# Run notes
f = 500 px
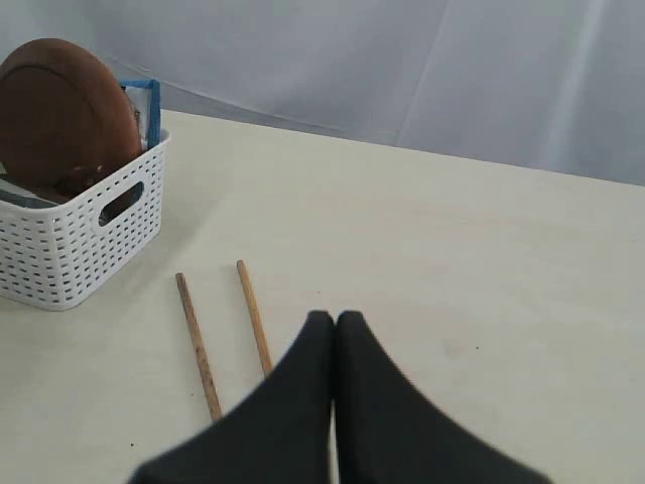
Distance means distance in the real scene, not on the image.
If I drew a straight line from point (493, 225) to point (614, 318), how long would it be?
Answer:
roughly 15.1 cm
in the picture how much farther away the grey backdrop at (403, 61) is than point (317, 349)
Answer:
roughly 88.2 cm
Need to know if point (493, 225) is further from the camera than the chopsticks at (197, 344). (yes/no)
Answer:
yes
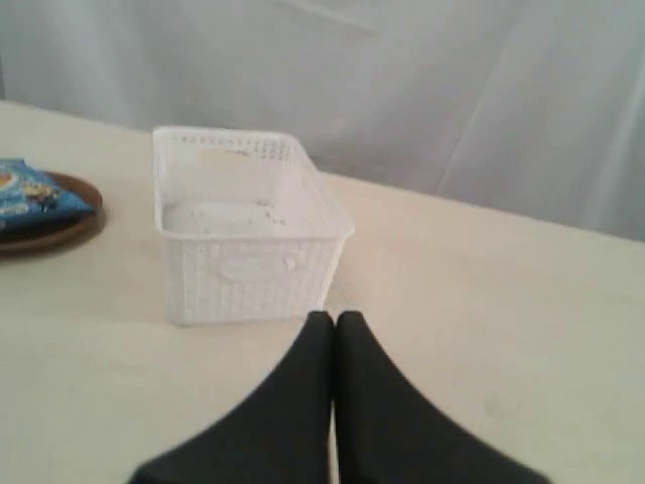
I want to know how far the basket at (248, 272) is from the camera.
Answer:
roughly 37.3 cm
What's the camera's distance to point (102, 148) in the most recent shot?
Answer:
roughly 64.3 cm
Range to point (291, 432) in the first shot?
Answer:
roughly 6.7 cm
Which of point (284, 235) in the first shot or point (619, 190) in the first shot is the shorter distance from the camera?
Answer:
point (284, 235) in the first shot
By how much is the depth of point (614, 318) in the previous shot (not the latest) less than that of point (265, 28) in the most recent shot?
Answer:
52.9 cm
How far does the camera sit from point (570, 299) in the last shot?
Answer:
roughly 52.0 cm
